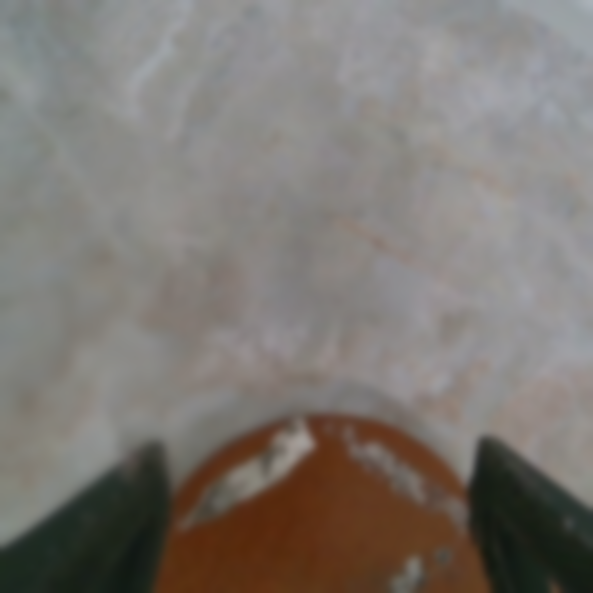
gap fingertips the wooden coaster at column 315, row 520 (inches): 2.0
